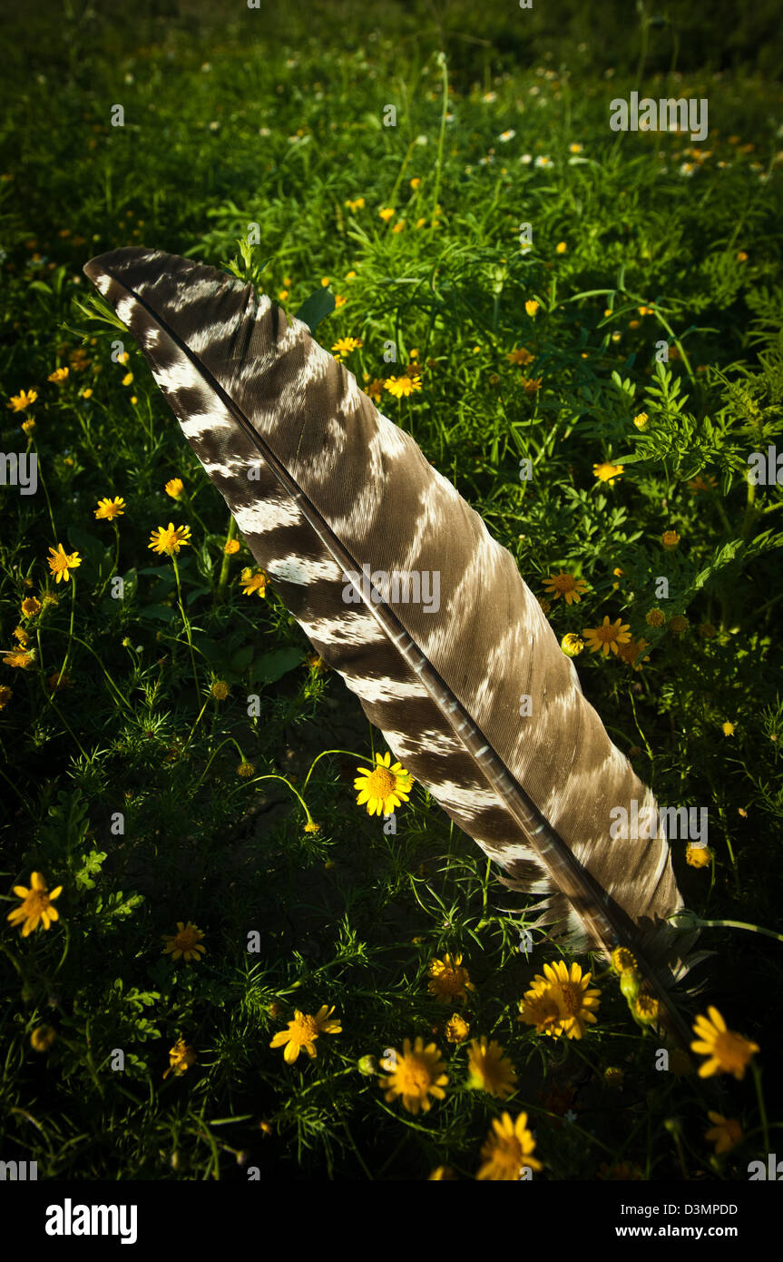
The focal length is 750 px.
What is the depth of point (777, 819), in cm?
25.5
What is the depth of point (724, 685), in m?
0.272
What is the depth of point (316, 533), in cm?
23.2
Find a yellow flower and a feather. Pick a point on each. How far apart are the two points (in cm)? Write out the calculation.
Yellow flower: pixel (415, 1075), depth ≈ 19.1 cm
Feather: pixel (387, 639), depth ≈ 22.2 cm
Gap in the image plane ≈ 11.1 cm
Depth gap = 22.2 − 19.1 = 3.1 cm
Total distance = √(gap in the image plane² + depth gap²) = √(11.1² + 3.1²) = 11.5 cm
